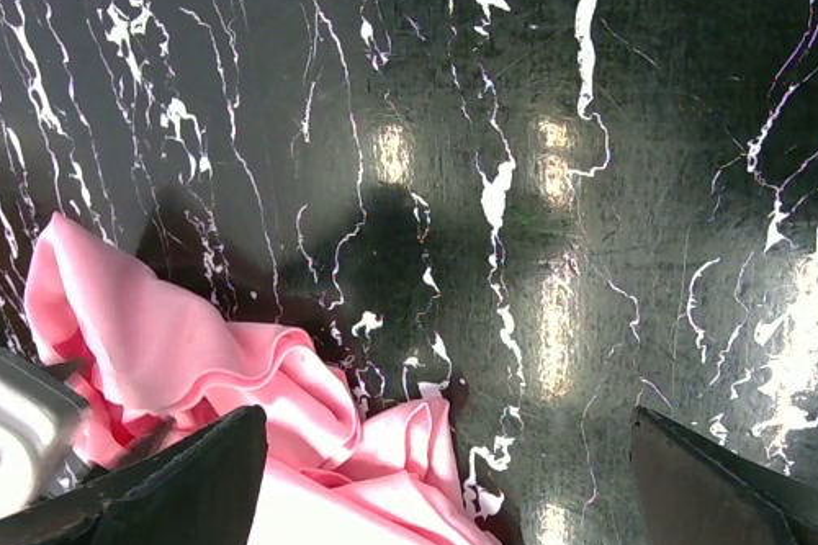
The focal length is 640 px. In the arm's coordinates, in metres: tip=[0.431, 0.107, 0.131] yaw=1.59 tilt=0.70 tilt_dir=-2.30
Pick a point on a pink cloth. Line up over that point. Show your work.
Pink cloth: at (362, 527)
Spot straight below the gripper: (612, 279)
Offset right in the image ~ -0.112 m
Offset up in the image ~ -0.149 m
Image right, in the arm's axes = (cos(yaw), sin(yaw)) = (cos(1.59), sin(1.59)) = (-0.019, 1.000)
Image up, in the arm's axes = (-sin(yaw), cos(yaw)) = (-1.000, -0.019)
Move = offset right * image right + offset up * image up = -0.112 * (-0.019, 1.000) + (-0.149) * (-1.000, -0.019) = (0.151, -0.109) m
Goal = tip + move = (0.431, 0.107) + (0.151, -0.109) = (0.582, -0.002) m
Length of the move = sqrt(0.151**2 + (-0.109)**2) = 0.186 m
Lined up before the move (within 0.02 m)? 0.186 >= 0.02, so no
